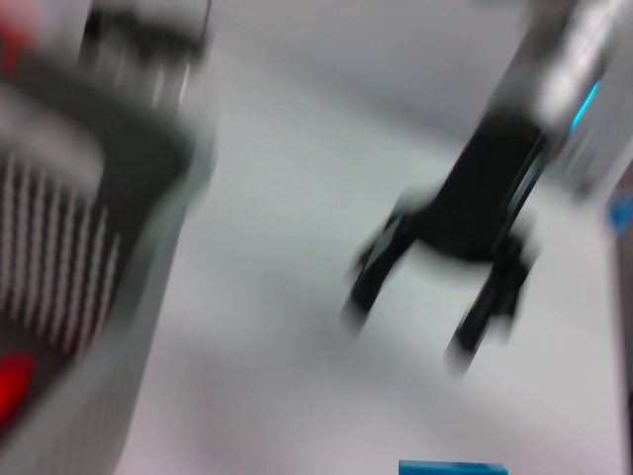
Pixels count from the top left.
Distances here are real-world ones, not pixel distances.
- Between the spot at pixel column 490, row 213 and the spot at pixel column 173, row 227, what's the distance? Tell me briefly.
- Straight line: 191 mm.
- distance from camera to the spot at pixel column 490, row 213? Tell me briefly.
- 334 mm from the camera.
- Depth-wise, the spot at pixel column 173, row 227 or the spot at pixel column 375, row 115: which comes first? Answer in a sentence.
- The spot at pixel column 173, row 227 is nearer.
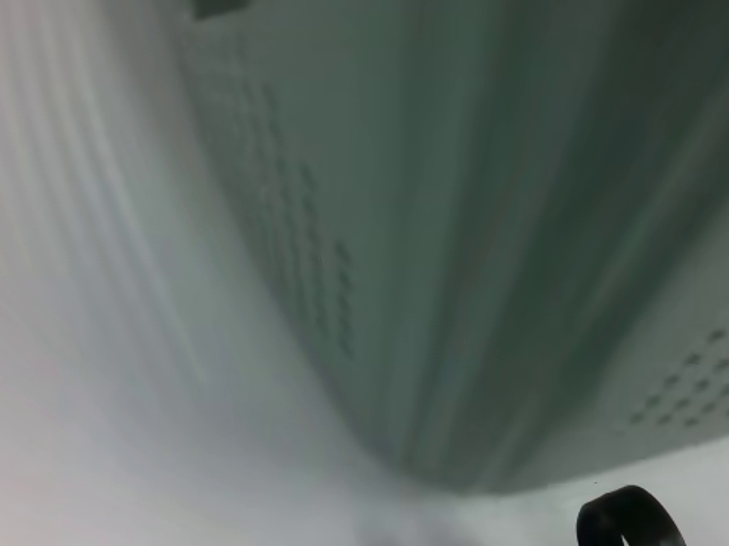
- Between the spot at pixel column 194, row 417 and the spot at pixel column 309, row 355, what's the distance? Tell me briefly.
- Straight line: 34 mm.
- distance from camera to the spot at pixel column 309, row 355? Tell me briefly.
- 242 mm from the camera.
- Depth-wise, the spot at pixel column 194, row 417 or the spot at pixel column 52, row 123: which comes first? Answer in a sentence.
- The spot at pixel column 194, row 417 is nearer.
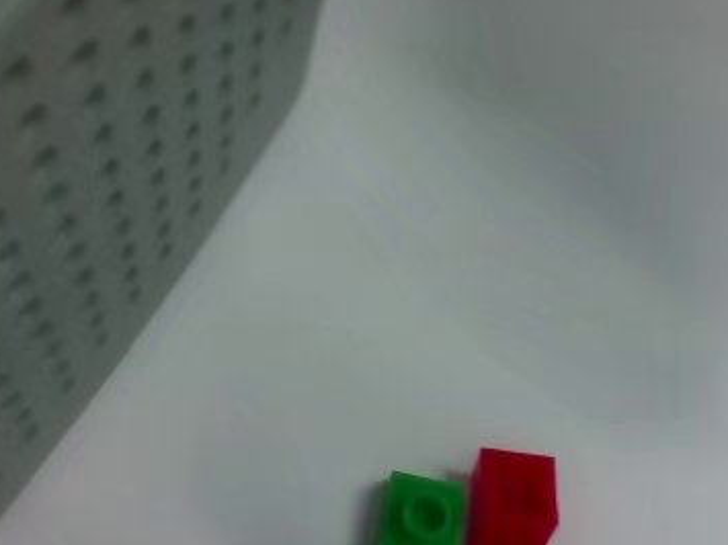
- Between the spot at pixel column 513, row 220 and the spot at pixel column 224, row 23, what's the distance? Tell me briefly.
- Straight line: 105 mm.
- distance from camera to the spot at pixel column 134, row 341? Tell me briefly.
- 239 mm from the camera.
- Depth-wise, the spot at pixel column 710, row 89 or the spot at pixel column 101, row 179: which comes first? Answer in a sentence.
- The spot at pixel column 101, row 179 is nearer.
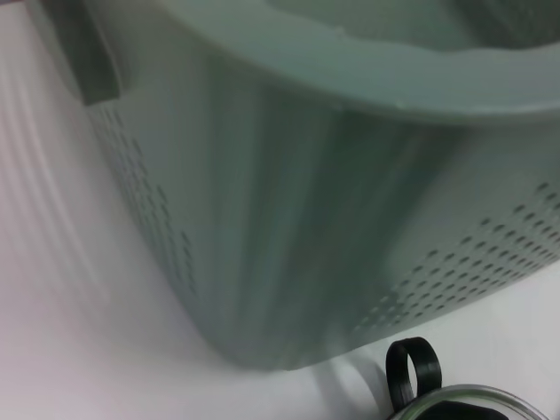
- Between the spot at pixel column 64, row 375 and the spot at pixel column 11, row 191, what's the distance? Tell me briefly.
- Straight line: 90 mm.
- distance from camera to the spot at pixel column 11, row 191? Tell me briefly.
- 249 mm from the camera.
